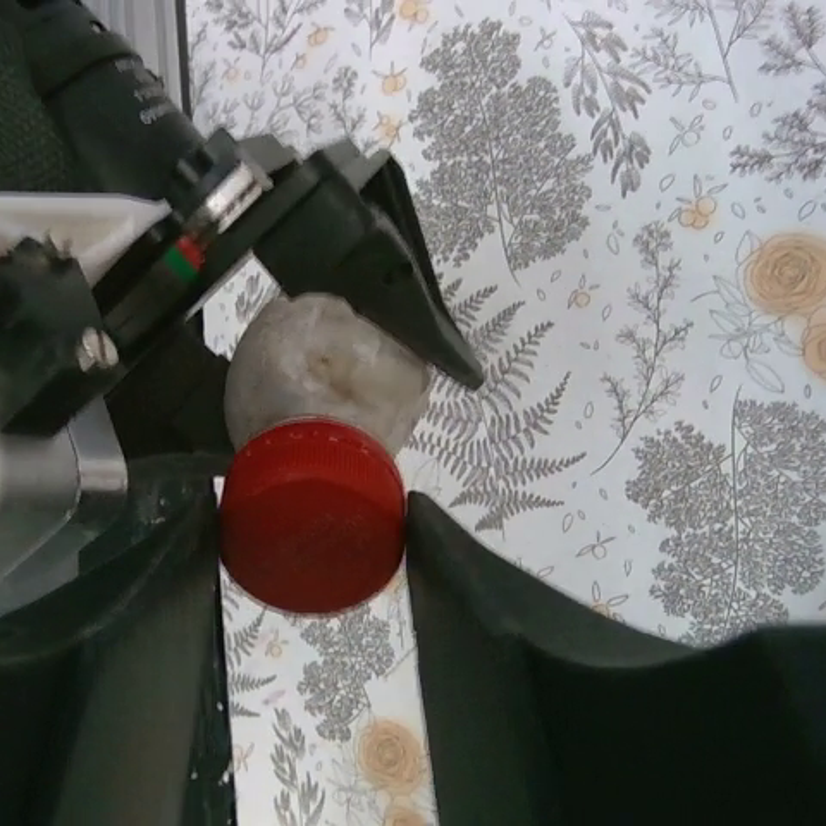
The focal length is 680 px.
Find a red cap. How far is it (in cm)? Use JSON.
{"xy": [314, 491], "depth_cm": 12.7}
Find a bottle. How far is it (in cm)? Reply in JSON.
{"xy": [326, 396], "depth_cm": 17.6}
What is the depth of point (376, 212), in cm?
12.5
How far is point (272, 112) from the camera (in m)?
0.45
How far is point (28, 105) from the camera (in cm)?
14.4
